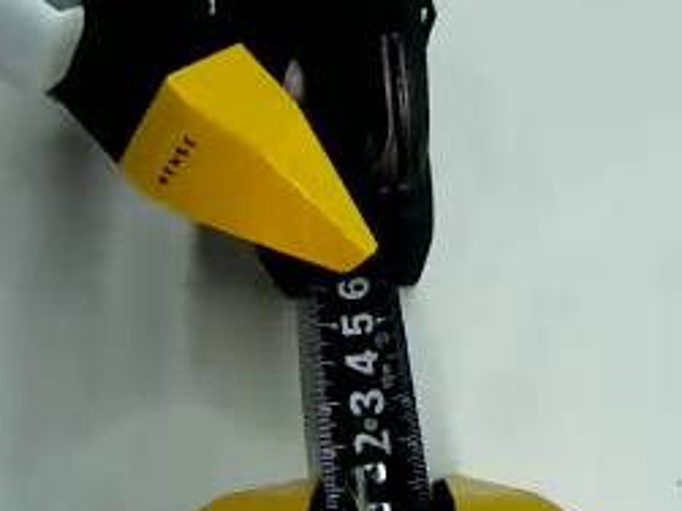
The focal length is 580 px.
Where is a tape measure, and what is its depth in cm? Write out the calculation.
Pixel: (362, 419)
Edges: (307, 417), (414, 399)
Apparent size = sqrt((414 - 307)**2 + (417 - 399)**2) = 109 px
Actual size ~ 2.3 cm
Depth = focal length * actual size / apparent size = 580 * 2.3 / 109 = 12.2 cm
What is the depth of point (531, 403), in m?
0.134
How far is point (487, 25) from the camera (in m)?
0.216
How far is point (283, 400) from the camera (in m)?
0.140
